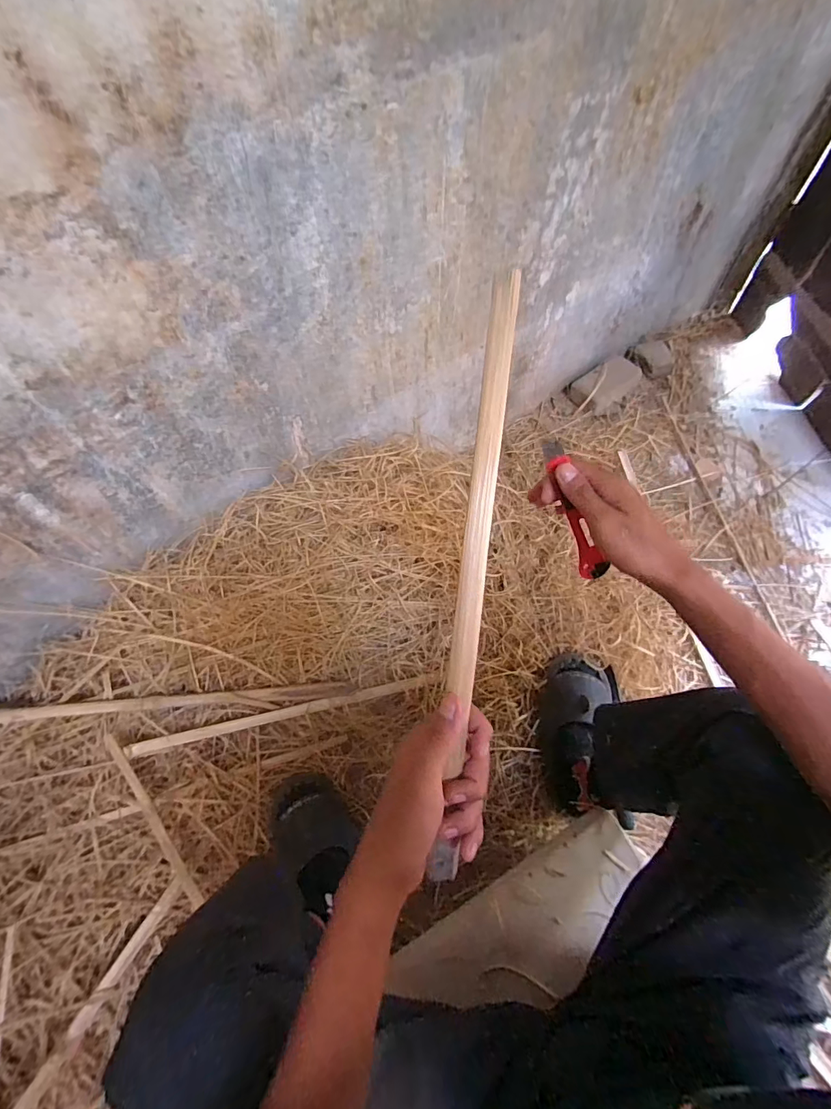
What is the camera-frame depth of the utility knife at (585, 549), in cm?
43.1
